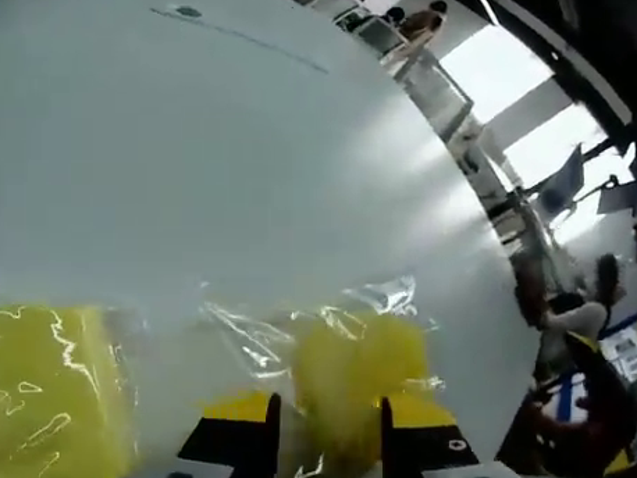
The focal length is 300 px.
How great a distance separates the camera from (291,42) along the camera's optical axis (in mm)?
410

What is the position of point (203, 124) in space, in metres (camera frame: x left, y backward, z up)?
(0.082, -0.189, 0.083)

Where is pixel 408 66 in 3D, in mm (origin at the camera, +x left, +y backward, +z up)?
(-381, -1087, 764)

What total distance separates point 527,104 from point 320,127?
4436 mm

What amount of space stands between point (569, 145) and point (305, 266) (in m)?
4.367

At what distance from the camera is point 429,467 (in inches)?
2.21

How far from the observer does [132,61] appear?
0.170 metres

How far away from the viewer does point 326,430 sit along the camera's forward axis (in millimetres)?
129

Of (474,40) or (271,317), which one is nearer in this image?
(271,317)

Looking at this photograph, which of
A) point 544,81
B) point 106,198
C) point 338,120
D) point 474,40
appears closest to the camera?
point 106,198

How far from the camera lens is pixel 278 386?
5.12 inches

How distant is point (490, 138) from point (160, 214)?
4.245 meters

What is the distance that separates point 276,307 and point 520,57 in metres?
5.026

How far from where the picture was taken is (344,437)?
5.09 inches

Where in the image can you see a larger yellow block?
(17, 416)

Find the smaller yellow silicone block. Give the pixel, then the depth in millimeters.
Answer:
[351, 368], 150 millimeters

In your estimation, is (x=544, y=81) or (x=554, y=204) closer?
(x=554, y=204)

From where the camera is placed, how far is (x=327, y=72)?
1.385 ft

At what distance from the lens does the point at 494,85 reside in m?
3.382
